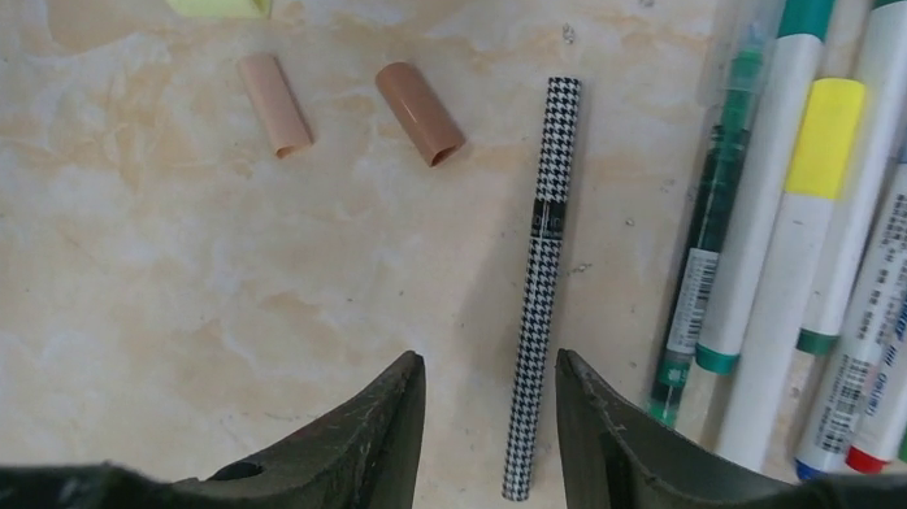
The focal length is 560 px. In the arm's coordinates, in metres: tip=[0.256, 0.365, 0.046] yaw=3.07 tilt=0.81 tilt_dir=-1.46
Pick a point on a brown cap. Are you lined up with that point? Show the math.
Brown cap: pixel (419, 113)
Going straight down, the gripper lands at: (510, 343)
Offset right in the picture ~ -0.025 m
Offset up in the picture ~ 0.069 m
Picture right, in the arm's axes = (cos(yaw), sin(yaw)) = (cos(3.07), sin(3.07)) = (-0.997, 0.072)
Picture up, in the arm's axes = (-sin(yaw), cos(yaw)) = (-0.072, -0.997)
Move = offset right * picture right + offset up * picture up = -0.025 * (-0.997, 0.072) + 0.069 * (-0.072, -0.997) = (0.020, -0.071) m
New position = tip + move = (0.256, 0.365) + (0.020, -0.071) = (0.276, 0.294) m
Distance to move = sqrt(0.020**2 + (-0.071)**2) = 0.074 m
Lined up (within 0.02 m)? 0.074 >= 0.02, so no
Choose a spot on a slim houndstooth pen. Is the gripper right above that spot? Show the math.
Slim houndstooth pen: pixel (542, 288)
Going straight down, the gripper lands at: (510, 343)
Offset right in the picture ~ 0.012 m
Offset up in the picture ~ 0.018 m
Picture right, in the arm's axes = (cos(yaw), sin(yaw)) = (cos(3.07), sin(3.07)) = (-0.997, 0.072)
Picture up, in the arm's axes = (-sin(yaw), cos(yaw)) = (-0.072, -0.997)
Move = offset right * picture right + offset up * picture up = 0.012 * (-0.997, 0.072) + 0.018 * (-0.072, -0.997) = (-0.013, -0.017) m
New position = tip + move = (0.256, 0.365) + (-0.013, -0.017) = (0.243, 0.348) m
Distance to move = sqrt((-0.013)**2 + (-0.017)**2) = 0.021 m
Lined up (within 0.02 m)? 0.021 >= 0.02, so no
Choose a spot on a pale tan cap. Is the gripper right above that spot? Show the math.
Pale tan cap: pixel (274, 104)
Going straight down, the gripper lands at: (510, 343)
Offset right in the picture ~ -0.074 m
Offset up in the picture ~ 0.075 m
Picture right, in the arm's axes = (cos(yaw), sin(yaw)) = (cos(3.07), sin(3.07)) = (-0.997, 0.072)
Picture up, in the arm's axes = (-sin(yaw), cos(yaw)) = (-0.072, -0.997)
Move = offset right * picture right + offset up * picture up = -0.074 * (-0.997, 0.072) + 0.075 * (-0.072, -0.997) = (0.068, -0.080) m
New position = tip + move = (0.256, 0.365) + (0.068, -0.080) = (0.324, 0.285) m
Distance to move = sqrt(0.068**2 + (-0.080)**2) = 0.105 m
Lined up (within 0.02 m)? 0.105 >= 0.02, so no
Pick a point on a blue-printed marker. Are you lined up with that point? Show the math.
Blue-printed marker: pixel (884, 308)
Going straight down, the gripper lands at: (510, 343)
Offset right in the picture ~ 0.103 m
Offset up in the picture ~ 0.014 m
Picture right, in the arm's axes = (cos(yaw), sin(yaw)) = (cos(3.07), sin(3.07)) = (-0.997, 0.072)
Picture up, in the arm's axes = (-sin(yaw), cos(yaw)) = (-0.072, -0.997)
Move = offset right * picture right + offset up * picture up = 0.103 * (-0.997, 0.072) + 0.014 * (-0.072, -0.997) = (-0.104, -0.007) m
New position = tip + move = (0.256, 0.365) + (-0.104, -0.007) = (0.152, 0.358) m
Distance to move = sqrt((-0.104)**2 + (-0.007)**2) = 0.104 m
Lined up (within 0.02 m)? 0.104 >= 0.02, so no
